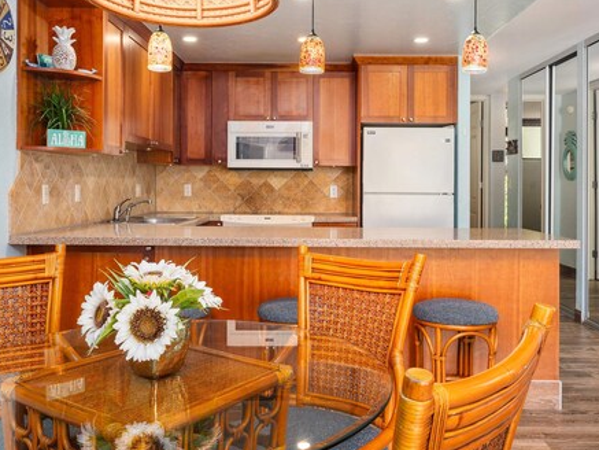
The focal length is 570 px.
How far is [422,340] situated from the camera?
280 centimetres

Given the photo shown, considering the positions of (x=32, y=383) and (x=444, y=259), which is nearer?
(x=32, y=383)

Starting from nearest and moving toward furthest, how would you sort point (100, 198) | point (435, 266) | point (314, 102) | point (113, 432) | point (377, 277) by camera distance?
point (113, 432)
point (377, 277)
point (435, 266)
point (100, 198)
point (314, 102)

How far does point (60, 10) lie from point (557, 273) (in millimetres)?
3041

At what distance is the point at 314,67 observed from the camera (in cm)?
257

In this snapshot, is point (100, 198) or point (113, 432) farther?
point (100, 198)

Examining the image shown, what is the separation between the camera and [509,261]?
2.90m

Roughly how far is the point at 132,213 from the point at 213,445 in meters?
4.02

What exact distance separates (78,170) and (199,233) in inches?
50.6

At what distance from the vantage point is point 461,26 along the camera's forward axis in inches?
150

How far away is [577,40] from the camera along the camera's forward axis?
4.63m

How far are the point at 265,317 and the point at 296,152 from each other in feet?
8.50

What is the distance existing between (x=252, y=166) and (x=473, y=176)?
379 centimetres

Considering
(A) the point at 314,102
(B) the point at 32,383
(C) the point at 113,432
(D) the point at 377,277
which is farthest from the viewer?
(A) the point at 314,102

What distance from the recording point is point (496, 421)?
2.57 feet

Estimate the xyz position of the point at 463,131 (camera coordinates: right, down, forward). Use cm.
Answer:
(138, -79, 472)

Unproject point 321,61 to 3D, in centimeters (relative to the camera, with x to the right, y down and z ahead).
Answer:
(10, -75, 256)

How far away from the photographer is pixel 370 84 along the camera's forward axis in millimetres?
4730

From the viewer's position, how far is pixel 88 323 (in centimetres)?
127

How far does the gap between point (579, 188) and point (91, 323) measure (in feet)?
14.7

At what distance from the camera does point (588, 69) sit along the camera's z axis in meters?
4.58

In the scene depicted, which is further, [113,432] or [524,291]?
[524,291]

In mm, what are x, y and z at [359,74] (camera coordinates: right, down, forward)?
(511, -1273, 4754)
